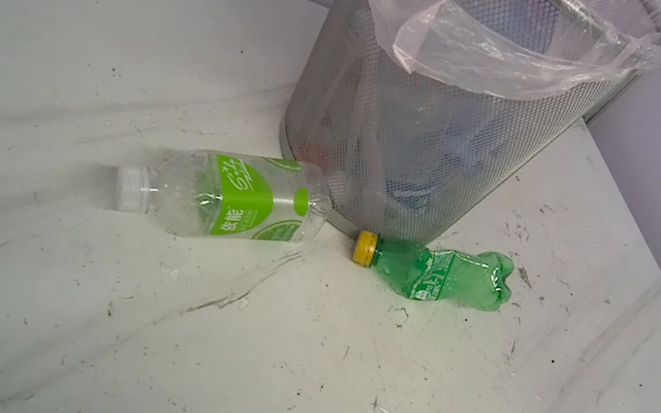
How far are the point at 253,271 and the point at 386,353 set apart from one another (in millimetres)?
136

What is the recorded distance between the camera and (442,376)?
1.527 feet

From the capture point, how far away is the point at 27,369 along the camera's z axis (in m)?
0.331

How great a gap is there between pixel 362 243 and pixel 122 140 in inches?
8.70

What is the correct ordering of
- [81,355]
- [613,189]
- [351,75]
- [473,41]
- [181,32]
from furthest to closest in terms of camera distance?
[613,189] > [181,32] > [351,75] > [81,355] > [473,41]

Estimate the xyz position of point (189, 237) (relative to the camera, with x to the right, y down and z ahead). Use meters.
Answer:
(-0.111, 0.025, 0.429)

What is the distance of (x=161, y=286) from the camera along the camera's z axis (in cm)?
39.9

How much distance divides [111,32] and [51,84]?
0.091 meters

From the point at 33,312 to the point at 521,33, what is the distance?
35.3 centimetres

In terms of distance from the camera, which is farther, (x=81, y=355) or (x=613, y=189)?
(x=613, y=189)

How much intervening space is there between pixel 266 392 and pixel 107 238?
0.521ft

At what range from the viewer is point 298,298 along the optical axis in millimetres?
446

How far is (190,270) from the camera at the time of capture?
1.372 feet

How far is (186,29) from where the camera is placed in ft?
1.893

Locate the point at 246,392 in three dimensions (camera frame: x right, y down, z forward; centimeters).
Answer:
(-6.0, 12.8, 37.9)

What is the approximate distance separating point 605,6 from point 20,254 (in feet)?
1.697

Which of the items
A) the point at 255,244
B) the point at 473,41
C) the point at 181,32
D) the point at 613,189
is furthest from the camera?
the point at 613,189

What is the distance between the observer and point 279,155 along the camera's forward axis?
53.3 centimetres

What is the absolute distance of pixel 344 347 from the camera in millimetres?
438

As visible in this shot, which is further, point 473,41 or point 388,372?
point 388,372

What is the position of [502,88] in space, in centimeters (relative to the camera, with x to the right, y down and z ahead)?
(11.6, -7.3, 33.8)

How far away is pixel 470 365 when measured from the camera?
0.489 metres

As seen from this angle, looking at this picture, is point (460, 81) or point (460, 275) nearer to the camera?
point (460, 81)
